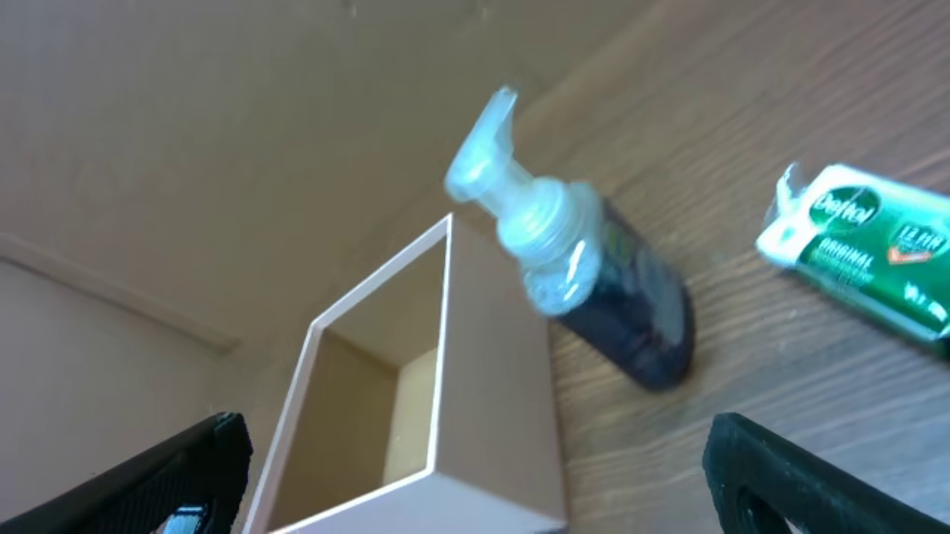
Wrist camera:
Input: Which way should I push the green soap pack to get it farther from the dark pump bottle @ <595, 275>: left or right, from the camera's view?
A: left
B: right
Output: B
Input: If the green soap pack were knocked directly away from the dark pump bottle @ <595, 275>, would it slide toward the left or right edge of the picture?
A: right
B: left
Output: A
